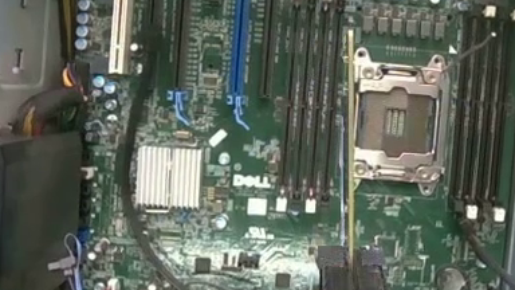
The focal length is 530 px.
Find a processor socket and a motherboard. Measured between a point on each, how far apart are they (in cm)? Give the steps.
Processor socket: at (401, 116), depth ≈ 38.4 cm
Motherboard: at (333, 108), depth ≈ 38.1 cm
Gap in the image plane ≈ 5.0 cm
Depth gap = 38.4 - 38.1 = 0.3 cm
Straight-line distance = √(gap in the image plane² + depth gap²) = √(5.0² + 0.3²) = 5.0 cm
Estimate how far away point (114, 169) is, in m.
0.376
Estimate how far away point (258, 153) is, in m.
0.381
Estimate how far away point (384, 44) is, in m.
0.384
